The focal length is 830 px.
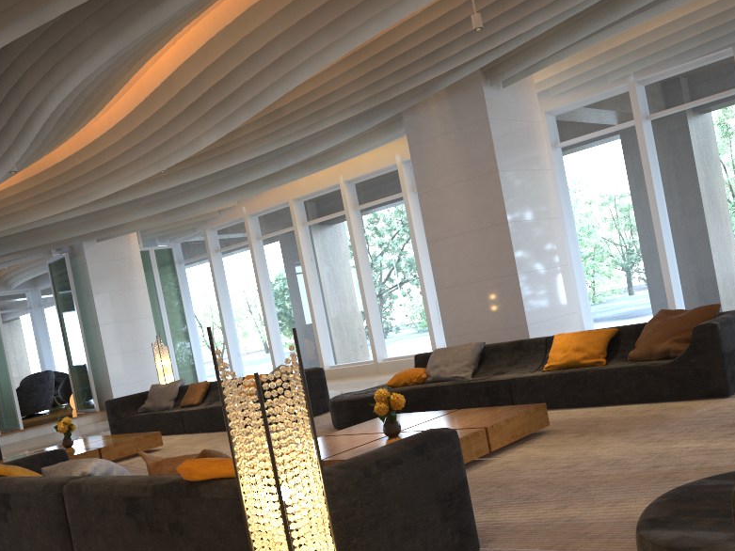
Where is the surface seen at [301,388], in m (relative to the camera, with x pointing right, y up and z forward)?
(-0.19, -0.33, 2.38)

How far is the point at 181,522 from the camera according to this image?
11.4 ft

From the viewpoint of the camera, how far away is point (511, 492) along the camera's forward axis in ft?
15.0

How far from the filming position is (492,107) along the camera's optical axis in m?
10.1

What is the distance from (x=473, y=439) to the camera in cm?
547

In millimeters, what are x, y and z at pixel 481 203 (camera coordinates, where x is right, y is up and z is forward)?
(1380, 867, 10207)

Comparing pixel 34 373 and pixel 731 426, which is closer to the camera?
pixel 731 426

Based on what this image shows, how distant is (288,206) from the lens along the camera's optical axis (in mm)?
16327

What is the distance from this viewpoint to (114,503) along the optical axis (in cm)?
383

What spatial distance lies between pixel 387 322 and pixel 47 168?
6.20 metres

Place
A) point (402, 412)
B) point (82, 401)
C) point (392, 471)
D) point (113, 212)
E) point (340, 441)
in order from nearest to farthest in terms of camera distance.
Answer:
1. point (392, 471)
2. point (340, 441)
3. point (402, 412)
4. point (113, 212)
5. point (82, 401)

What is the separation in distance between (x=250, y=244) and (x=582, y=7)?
1014 centimetres

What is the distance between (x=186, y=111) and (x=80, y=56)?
115 inches

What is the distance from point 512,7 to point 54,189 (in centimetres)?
745

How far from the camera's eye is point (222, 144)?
1149 centimetres

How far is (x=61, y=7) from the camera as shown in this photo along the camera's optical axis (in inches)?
225

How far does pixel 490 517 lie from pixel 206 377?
597 inches

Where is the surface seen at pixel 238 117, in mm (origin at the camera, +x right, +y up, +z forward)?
(-1465, 1793, 9608)

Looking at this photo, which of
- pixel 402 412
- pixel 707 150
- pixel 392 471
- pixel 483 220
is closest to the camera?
pixel 392 471

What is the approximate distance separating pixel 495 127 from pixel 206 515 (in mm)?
7613

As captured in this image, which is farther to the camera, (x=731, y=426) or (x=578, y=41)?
(x=578, y=41)

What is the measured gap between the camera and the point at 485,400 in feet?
25.0
